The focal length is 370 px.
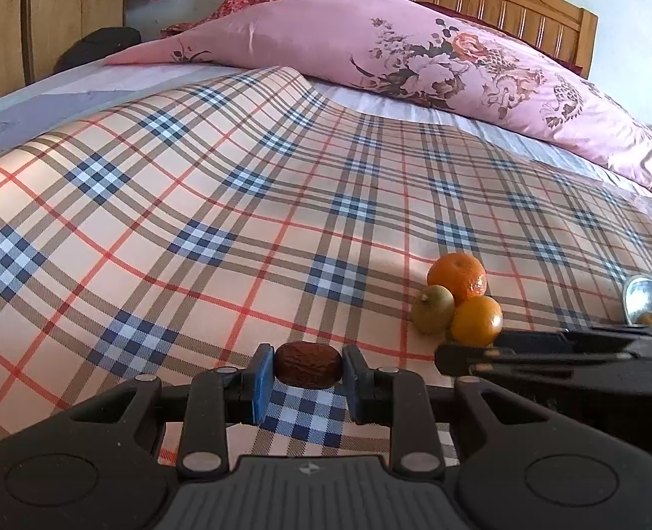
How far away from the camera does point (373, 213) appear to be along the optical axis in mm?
333

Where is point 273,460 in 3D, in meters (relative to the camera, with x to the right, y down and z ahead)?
(-0.009, 0.035, 0.060)

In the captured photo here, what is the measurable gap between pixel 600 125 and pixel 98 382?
42.88 inches

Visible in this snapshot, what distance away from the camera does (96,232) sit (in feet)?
0.706

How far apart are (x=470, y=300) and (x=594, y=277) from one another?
200mm

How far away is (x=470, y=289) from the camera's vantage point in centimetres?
23.8

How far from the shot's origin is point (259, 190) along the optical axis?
33.3 cm

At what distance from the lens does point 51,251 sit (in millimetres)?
186

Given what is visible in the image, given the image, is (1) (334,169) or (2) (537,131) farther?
(2) (537,131)

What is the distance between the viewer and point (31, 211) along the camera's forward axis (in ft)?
0.615

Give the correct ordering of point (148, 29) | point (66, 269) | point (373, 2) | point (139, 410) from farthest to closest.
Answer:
1. point (148, 29)
2. point (373, 2)
3. point (66, 269)
4. point (139, 410)

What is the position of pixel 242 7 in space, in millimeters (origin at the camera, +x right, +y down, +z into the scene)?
(-378, -1195, 1398)

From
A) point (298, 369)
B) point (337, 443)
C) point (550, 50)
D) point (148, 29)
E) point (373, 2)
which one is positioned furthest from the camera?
point (148, 29)

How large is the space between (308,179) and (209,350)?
223 mm

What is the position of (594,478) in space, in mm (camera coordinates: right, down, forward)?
(49, 38, 45)

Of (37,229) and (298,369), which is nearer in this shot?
(298,369)

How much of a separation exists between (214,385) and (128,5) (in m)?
2.589

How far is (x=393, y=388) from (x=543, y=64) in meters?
1.042

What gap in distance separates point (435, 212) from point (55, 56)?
198.1 centimetres

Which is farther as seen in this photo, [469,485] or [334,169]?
[334,169]

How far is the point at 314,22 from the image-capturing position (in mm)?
672

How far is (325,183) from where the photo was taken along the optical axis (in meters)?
0.367

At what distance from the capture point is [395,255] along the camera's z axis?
0.961 feet
